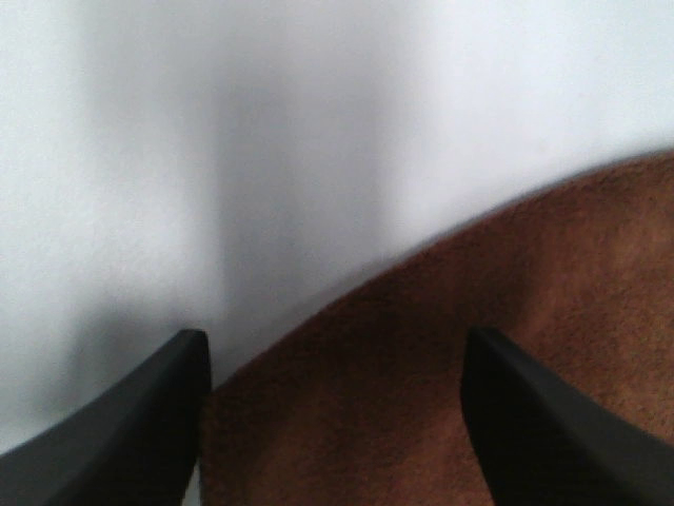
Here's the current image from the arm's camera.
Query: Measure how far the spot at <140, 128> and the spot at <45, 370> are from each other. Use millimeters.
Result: My estimate is 59 millimeters.
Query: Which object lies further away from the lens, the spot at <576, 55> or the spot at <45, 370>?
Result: Farther: the spot at <576, 55>
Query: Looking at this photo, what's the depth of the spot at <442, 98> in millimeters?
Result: About 137 millimeters from the camera.
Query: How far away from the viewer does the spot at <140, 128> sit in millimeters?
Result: About 121 millimeters.
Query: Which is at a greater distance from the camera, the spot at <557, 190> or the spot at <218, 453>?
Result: The spot at <557, 190>.
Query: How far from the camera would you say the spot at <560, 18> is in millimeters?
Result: 144 millimeters from the camera.
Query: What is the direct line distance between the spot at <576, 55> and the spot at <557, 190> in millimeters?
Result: My estimate is 39 millimeters.
